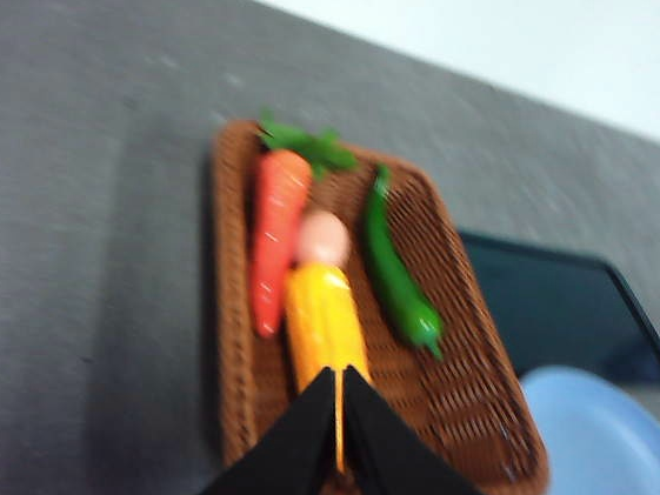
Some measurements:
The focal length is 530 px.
**Estimate the distance that separates the carrot located at column 275, row 238 and the basket located at column 473, row 407. A rough figure will do. Reply in plain English.**
Roughly 177 mm.

**What's the camera depth reading for the carrot located at column 275, row 238? A rough figure will do. Reply in plain English.**
Maybe 371 mm.

**Which one is deeper in the image, the basket located at column 473, row 407 or the spot at pixel column 354, row 374? Reply in plain English.**
The basket located at column 473, row 407 is more distant.

